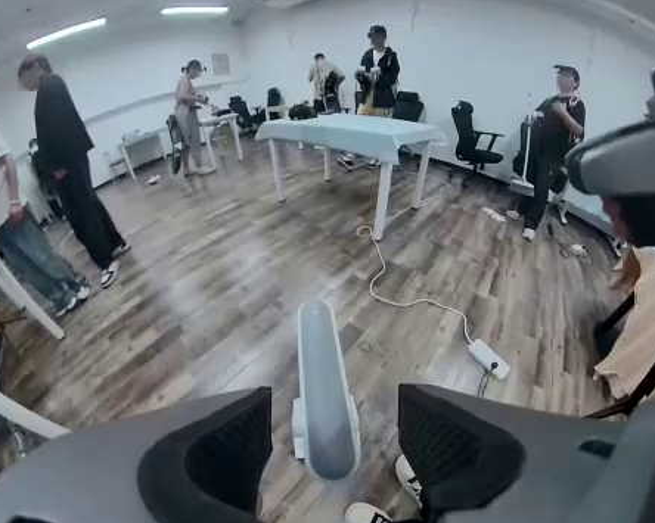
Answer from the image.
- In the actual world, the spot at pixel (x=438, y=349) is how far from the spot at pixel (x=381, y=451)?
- 54 cm
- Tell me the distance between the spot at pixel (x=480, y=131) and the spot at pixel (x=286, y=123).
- 227 cm
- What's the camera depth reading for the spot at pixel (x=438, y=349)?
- 96 cm
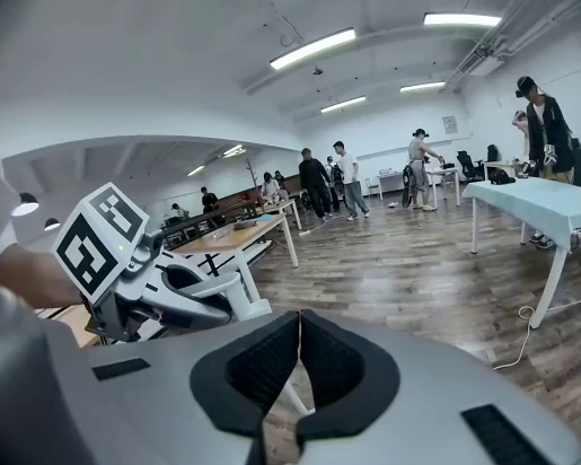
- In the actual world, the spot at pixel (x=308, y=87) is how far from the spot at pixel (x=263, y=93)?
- 117 cm
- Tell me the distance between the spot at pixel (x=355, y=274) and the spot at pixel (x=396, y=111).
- 561 cm
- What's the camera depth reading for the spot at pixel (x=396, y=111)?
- 412 cm
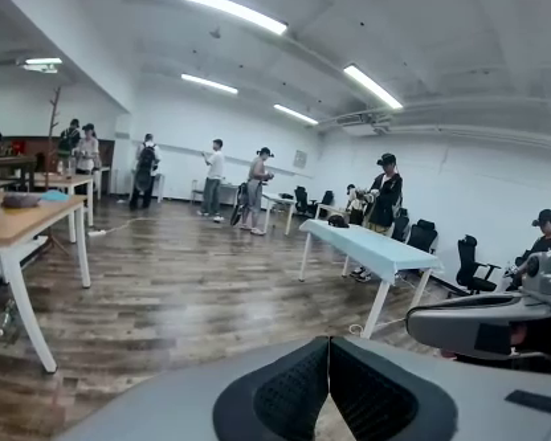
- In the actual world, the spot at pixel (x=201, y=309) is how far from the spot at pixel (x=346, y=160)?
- 536 cm
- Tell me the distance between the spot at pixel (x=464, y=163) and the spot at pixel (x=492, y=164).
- 52 cm
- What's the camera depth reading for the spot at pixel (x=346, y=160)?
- 551 cm
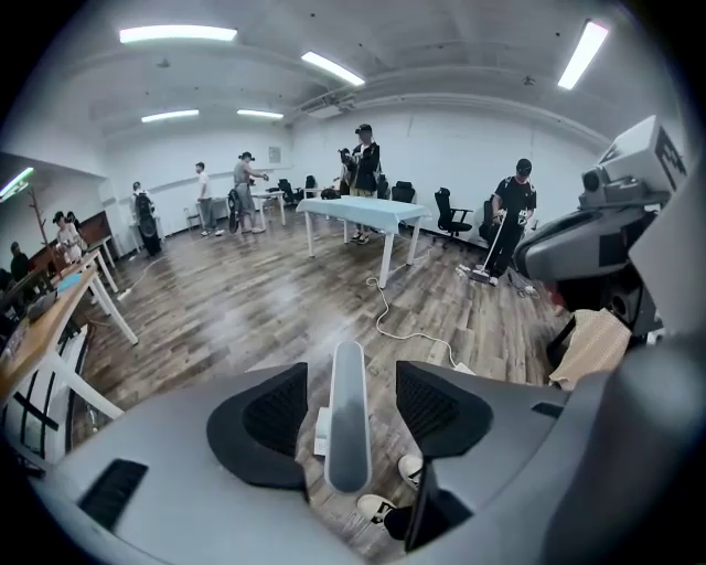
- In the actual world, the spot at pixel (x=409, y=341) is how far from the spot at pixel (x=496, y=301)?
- 129 cm
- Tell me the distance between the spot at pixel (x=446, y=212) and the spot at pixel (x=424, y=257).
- 117 cm
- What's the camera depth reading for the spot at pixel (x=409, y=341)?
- 113 cm
